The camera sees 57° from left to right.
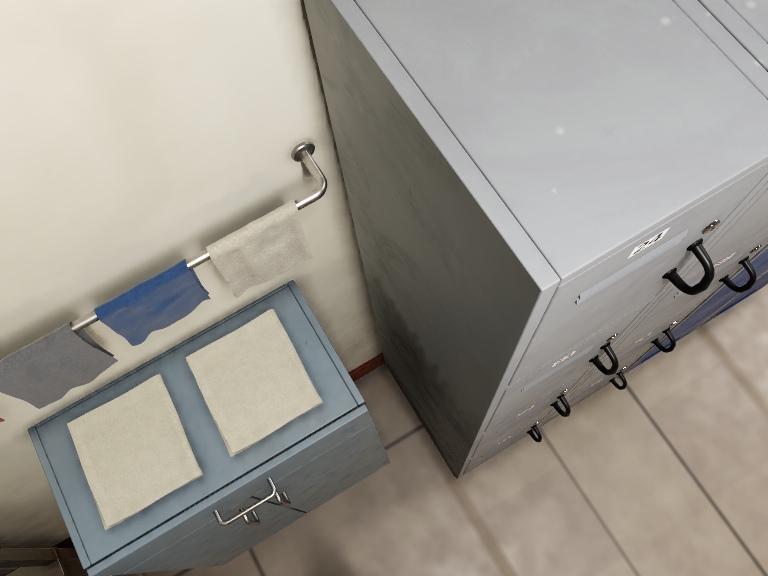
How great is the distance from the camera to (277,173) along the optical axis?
1110mm

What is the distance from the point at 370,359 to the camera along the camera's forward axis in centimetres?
233.0

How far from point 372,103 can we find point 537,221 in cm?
25.8

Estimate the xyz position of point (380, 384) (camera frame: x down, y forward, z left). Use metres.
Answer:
(0.327, 2.401, 0.012)

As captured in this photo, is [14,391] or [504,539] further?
[504,539]

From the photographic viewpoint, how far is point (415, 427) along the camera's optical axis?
234.5cm

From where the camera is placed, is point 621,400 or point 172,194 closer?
point 172,194

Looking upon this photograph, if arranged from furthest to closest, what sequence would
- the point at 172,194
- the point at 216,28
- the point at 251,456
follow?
the point at 251,456 > the point at 172,194 > the point at 216,28

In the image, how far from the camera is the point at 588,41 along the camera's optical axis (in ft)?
2.213

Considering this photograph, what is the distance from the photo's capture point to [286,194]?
1177 millimetres

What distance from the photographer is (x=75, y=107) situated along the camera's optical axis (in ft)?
2.572

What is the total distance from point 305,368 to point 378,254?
289 millimetres

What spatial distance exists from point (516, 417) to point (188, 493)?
677 mm

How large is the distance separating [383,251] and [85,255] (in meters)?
0.474

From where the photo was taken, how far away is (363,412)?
137.1cm

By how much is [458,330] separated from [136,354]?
0.706 metres

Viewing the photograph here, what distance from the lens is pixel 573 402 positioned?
83.42 inches

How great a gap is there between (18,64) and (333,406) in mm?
854

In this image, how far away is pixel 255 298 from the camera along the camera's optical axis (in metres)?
1.454

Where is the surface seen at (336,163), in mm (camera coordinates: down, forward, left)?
(-207, 1179, 79)

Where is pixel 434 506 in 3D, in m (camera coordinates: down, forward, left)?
(0.696, 2.256, -0.161)

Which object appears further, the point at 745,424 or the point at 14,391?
the point at 745,424

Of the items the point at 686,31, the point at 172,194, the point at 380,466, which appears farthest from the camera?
the point at 380,466
